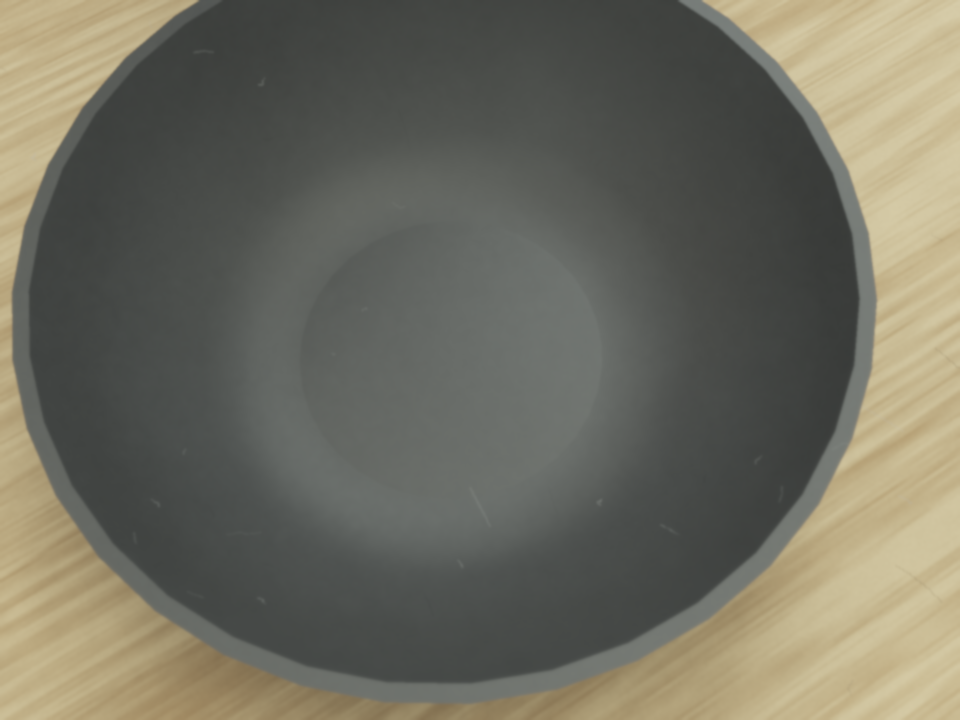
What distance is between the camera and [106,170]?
23.4 centimetres

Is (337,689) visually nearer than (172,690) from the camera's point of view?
Yes

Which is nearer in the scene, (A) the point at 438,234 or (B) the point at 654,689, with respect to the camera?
(B) the point at 654,689

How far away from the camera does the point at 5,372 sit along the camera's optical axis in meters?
0.257

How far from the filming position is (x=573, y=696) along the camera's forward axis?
0.230 m

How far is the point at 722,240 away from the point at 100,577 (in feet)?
0.459

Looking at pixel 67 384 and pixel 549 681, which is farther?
pixel 67 384

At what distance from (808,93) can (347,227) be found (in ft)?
0.362

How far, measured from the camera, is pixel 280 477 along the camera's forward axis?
241mm

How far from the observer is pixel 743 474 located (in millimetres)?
220

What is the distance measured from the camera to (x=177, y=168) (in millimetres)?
247

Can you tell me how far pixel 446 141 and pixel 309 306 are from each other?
0.047 meters

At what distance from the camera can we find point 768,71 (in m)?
0.231

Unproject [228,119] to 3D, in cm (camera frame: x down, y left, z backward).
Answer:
(-4.9, 5.2, -25.2)

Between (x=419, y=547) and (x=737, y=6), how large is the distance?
15.1 cm

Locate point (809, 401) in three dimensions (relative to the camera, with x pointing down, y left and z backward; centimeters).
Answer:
(0.7, -5.8, -21.6)

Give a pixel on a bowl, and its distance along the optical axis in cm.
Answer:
(443, 332), 25.5 cm

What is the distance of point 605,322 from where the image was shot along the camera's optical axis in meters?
0.255
